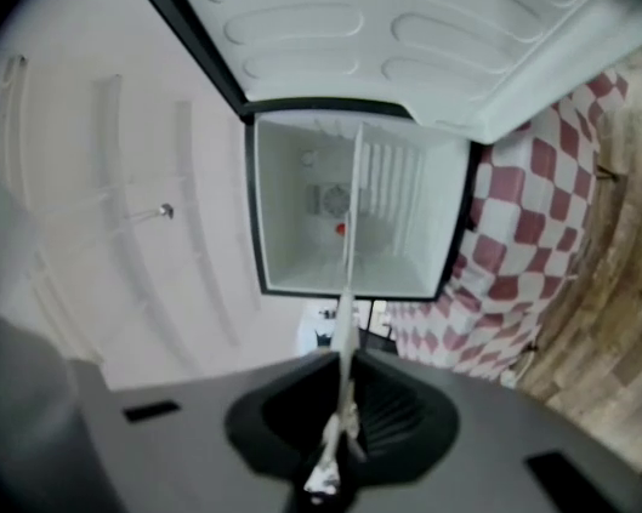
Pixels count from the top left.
**the depth at the spot at <272, 132>, in mm? A rough figure will do.**
338 mm

**Tell me how much more distant the spot at <308, 269> is than the spot at <426, 114>. Answer in mm. A rough figure will do.**
310 mm

**The spot at <263, 286> is further than the spot at <506, 189> by how much, in mm? A rough figure will do.**
222 mm

**Depth of the spot at <456, 250> from the viewer, in mm? A rough figure will do.**
352 mm

**depth of the spot at <289, 267>
Answer in mm. A rough figure will do.**
505 mm

